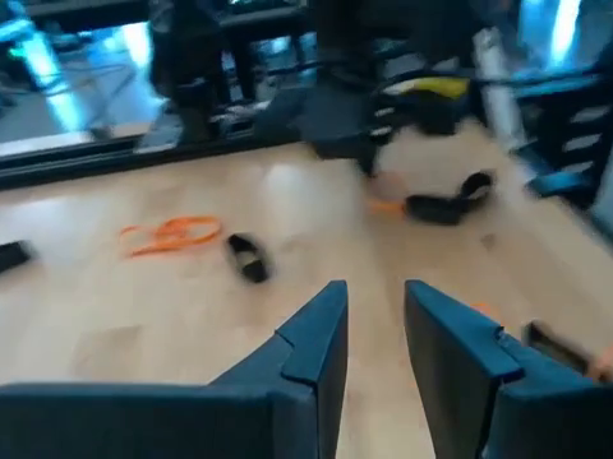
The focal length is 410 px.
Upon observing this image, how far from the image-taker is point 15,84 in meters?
3.67

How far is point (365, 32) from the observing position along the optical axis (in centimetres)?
30.0

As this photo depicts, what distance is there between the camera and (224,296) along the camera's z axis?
0.34m

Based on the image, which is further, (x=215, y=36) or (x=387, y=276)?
(x=215, y=36)

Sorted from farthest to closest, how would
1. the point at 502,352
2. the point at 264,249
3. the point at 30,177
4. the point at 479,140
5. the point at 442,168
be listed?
the point at 30,177 > the point at 479,140 > the point at 442,168 > the point at 264,249 > the point at 502,352

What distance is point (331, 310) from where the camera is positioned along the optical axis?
0.09 meters

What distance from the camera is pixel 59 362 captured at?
31.2 centimetres

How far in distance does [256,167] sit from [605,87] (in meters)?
0.48

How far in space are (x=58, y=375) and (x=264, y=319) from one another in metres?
0.15

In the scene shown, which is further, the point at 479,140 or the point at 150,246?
the point at 479,140

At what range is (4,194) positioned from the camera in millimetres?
558

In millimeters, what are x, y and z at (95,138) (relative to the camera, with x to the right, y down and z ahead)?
(-307, -133, 629)

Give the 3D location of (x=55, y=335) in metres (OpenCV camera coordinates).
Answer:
(-0.195, 0.083, 0.336)

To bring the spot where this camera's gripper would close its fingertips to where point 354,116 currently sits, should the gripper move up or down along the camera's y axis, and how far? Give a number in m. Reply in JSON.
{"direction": "up", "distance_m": 0.104}

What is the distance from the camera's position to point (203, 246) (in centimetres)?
40.0

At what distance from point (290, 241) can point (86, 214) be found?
25.3 cm

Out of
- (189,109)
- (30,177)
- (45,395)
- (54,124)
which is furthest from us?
(54,124)

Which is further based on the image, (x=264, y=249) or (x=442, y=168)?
(x=442, y=168)

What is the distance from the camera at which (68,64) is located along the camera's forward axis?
391.3 centimetres

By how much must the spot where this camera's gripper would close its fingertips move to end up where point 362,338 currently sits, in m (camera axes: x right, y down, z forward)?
(0.020, 0.056, 0.175)

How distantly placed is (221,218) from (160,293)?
10.7cm

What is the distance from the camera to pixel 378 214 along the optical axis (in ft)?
1.30

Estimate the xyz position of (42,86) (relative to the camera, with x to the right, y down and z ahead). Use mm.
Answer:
(-2270, -1241, 3758)

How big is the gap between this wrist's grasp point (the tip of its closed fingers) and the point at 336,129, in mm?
223

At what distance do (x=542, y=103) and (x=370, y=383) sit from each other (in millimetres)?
478

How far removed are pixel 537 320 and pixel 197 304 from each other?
0.832 feet

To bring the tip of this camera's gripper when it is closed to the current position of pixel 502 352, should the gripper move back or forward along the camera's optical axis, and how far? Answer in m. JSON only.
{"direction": "back", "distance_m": 0.044}
